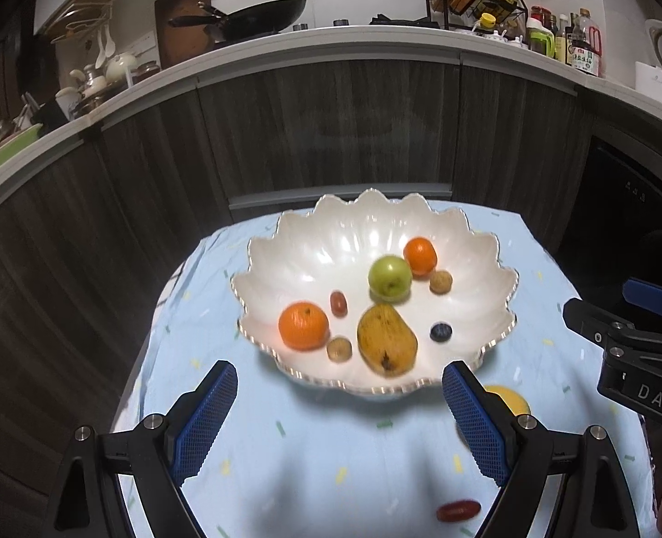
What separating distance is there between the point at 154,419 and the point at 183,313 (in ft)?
0.948

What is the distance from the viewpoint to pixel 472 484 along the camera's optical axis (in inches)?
6.06

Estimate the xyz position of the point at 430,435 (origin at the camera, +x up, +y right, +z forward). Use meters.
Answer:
(-0.138, 0.082, 0.196)

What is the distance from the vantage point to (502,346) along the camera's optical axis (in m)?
0.248

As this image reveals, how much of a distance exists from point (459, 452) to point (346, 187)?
0.615 metres

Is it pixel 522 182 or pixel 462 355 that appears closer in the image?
pixel 462 355

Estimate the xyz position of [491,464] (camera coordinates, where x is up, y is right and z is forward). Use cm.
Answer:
(-5.6, 4.6, 5.8)

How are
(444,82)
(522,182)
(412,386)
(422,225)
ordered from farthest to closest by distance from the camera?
(522,182) → (444,82) → (422,225) → (412,386)

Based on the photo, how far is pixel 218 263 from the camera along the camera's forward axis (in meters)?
0.396

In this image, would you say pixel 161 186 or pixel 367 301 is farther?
pixel 161 186

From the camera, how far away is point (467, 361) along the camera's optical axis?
186mm

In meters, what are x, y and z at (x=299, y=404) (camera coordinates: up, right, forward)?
(-0.121, -0.029, 0.233)

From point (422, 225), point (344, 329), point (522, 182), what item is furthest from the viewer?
point (522, 182)

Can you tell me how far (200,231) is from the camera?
0.774 meters

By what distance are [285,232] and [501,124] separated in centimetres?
58.3

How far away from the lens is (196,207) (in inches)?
28.34

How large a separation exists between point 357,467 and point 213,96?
714mm

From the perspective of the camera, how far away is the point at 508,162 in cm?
58.9

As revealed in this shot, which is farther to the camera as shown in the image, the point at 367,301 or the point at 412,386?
the point at 367,301

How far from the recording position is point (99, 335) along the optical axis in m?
0.589

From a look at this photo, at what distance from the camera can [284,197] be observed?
2.286 ft

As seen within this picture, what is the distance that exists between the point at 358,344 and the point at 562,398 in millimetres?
219

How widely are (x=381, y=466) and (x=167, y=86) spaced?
0.795 m
